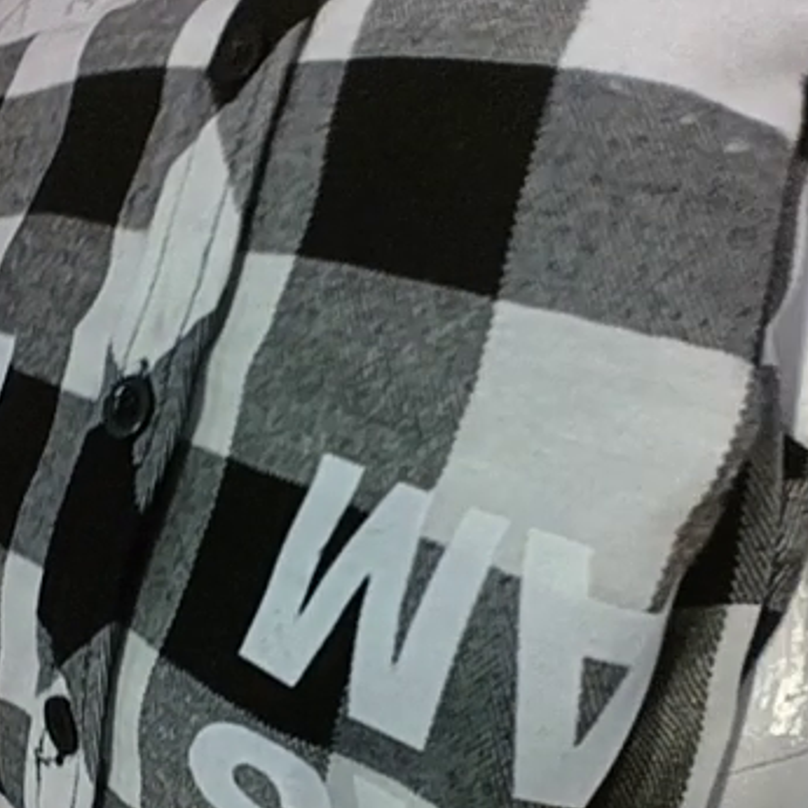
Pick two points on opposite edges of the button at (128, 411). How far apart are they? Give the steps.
Real size ≈ 1.2 cm
Edges: (128, 378), (128, 439)
Apparent size = 439 − 378 = 61 px
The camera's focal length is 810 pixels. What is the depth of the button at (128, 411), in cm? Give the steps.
Distance from the camera = focal length × real size ÷ apparent size = 810 × 1.2 ÷ 61 = 15.9 cm
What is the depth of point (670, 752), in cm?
11.5
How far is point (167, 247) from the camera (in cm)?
14.6
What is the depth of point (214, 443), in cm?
13.8
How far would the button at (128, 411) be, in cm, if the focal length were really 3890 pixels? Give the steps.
Distance from the camera = focal length × real size ÷ apparent size = 3890 × 1.2 ÷ 61 = 76.5 cm
